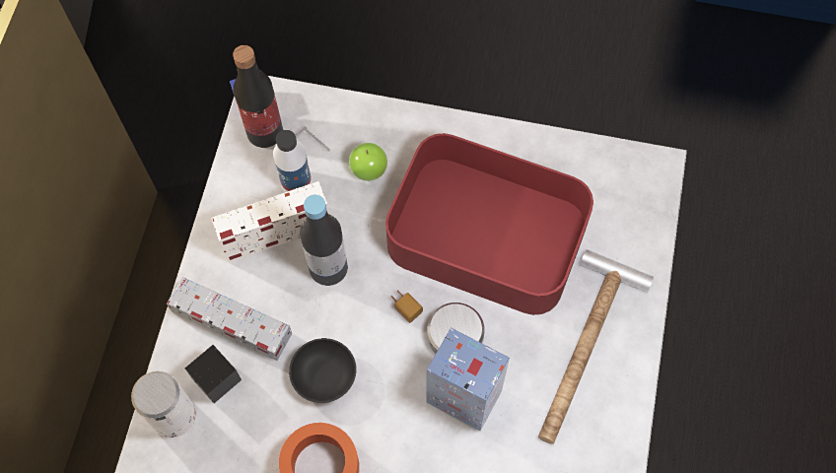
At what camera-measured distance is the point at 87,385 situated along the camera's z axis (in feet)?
7.338

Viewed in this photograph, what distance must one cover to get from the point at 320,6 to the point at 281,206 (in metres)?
1.106

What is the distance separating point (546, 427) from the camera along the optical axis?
1.581 metres

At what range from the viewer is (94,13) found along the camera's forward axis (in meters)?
2.633

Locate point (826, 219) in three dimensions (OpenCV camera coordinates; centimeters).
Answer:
(89.1, -3.8, 240.5)

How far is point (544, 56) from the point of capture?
257.6 centimetres

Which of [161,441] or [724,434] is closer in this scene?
[161,441]

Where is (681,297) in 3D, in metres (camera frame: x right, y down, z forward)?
(0.559, 0.128, 2.335)

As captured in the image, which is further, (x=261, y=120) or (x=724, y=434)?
(x=724, y=434)

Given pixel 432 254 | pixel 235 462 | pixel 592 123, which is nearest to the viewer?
pixel 235 462

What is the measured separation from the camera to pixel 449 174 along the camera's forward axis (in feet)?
5.795

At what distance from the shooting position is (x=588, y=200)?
168.1 centimetres

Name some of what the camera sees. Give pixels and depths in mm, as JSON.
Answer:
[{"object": "bottle", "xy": [322, 242], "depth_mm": 1557}, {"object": "can", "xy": [163, 404], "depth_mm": 1498}]

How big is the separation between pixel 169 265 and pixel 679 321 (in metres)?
1.093

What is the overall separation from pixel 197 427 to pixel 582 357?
22.51 inches

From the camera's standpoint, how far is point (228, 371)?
5.208 ft

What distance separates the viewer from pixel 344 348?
163.1 centimetres

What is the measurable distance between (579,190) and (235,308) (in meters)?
0.552
